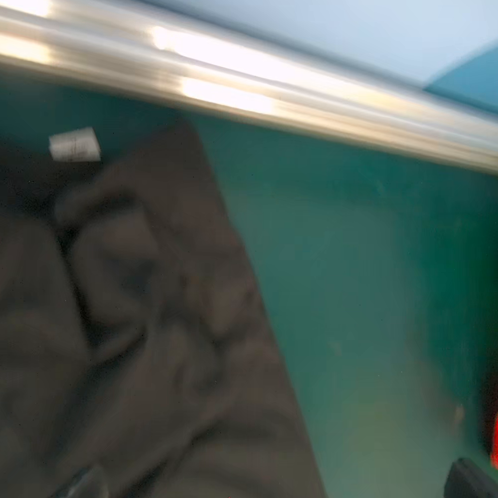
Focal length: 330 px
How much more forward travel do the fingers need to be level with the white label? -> About 195 mm
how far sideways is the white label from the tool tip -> Left: 143 mm
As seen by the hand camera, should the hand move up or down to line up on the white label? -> Up
